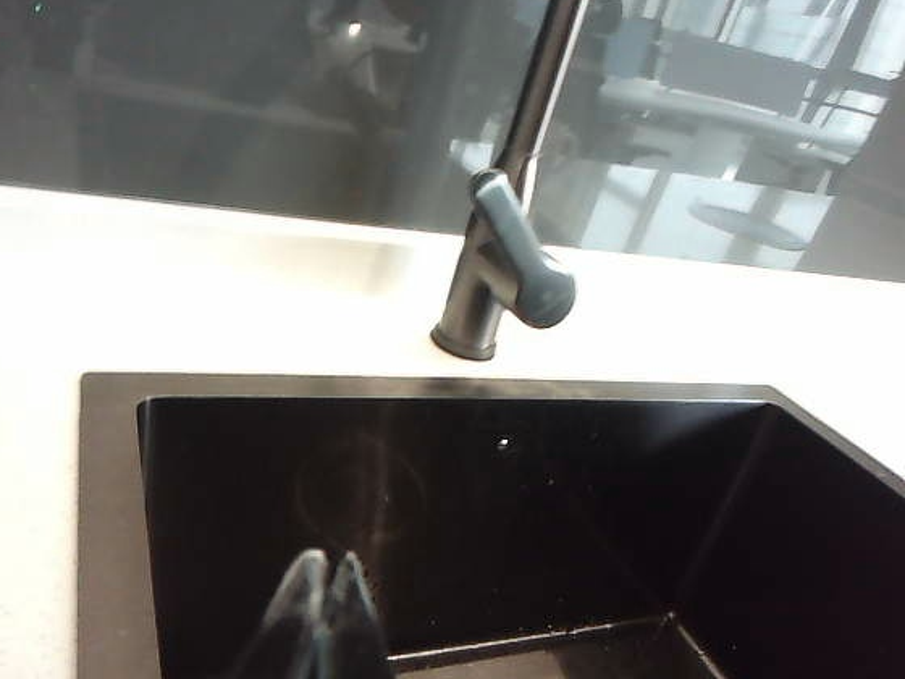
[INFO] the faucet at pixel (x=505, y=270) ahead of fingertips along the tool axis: 326 millimetres
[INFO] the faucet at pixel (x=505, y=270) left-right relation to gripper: right
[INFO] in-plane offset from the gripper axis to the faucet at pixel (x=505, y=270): 68 millimetres right / 121 millimetres down
